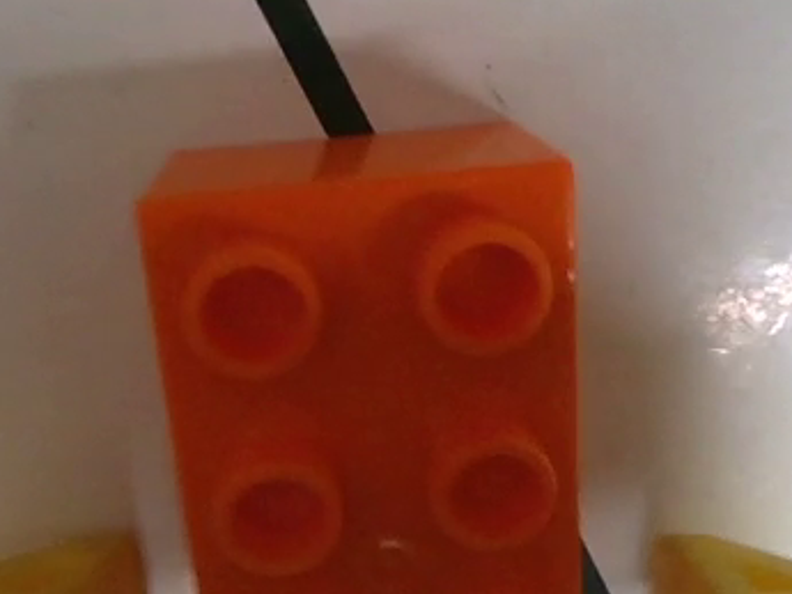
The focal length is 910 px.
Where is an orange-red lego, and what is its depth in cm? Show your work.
Position in the image: (375, 379)
Opposite edges: (174, 461), (576, 455)
Apparent span = sqrt((576 - 174)**2 + (461 - 455)**2) = 402 px
Physical span ~ 3.1 cm
Depth = focal length * physical span / apparent span = 910 * 3.1 / 402 = 7.0 cm
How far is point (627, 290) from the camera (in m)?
0.088
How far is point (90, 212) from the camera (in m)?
0.082
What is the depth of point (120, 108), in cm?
7.9
